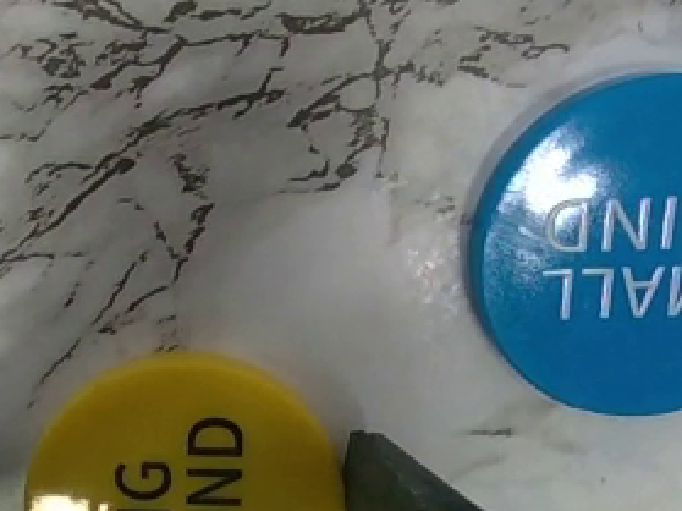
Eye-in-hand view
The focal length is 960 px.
Pixel 526,480: more than 200 mm from the lens or not? Yes or no?
no
How far into the scene is pixel 311,99, counting from the camera? No need to be exact.
about 138 mm
How far back from the lens is pixel 399,233? No need to be exact.
about 144 mm
Give an estimate of the distance between pixel 311,99 and pixel 328,201. No need to be exact.
about 15 mm
At what distance from the camera does pixel 86,37 appear? No need to be exact.
about 131 mm
